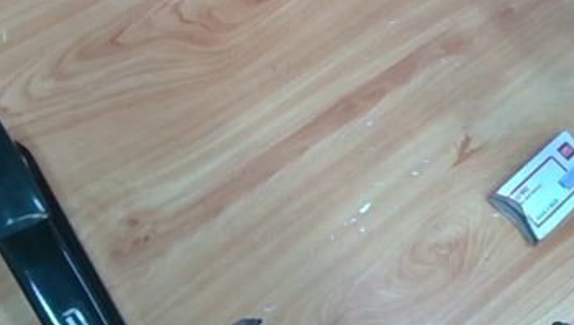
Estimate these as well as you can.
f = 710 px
Operator: distance from camera to the surface at (100, 87), in m? A rough figure will do.
Robot: Around 0.42 m.
Operator: Estimate the distance from the camera to the surface at (74, 110). Report lengths in m. A rough figure will do.
Robot: 0.42 m from the camera.
Operator: Guess how far the surface at (240, 204) is from the lens. Report lengths in m. A rough figure will do.
Robot: The depth is 0.40 m.
Operator: Report the point-to-point distance between the surface at (441, 105) and the surface at (240, 204). Report lengths in m. A rough figure will do.
Robot: Roughly 0.14 m in a straight line.
Operator: Judging from the image, how far is the surface at (100, 87) from the surface at (74, 110), in m? A rough figure will do.
Robot: About 0.02 m, straight-line.
Operator: what is distance of the surface at (374, 176) to the camera
Report lengths in m. A rough figure will do.
Robot: Roughly 0.41 m from the viewpoint.
Operator: please estimate depth for the surface at (441, 105)
Report lengths in m. A rough figure will do.
Robot: Roughly 0.44 m from the viewpoint.
Operator: Tell me the distance from the camera to the surface at (61, 104). Report lengths in m. A rough figure will do.
Robot: The camera is 0.42 m from the surface at (61, 104).
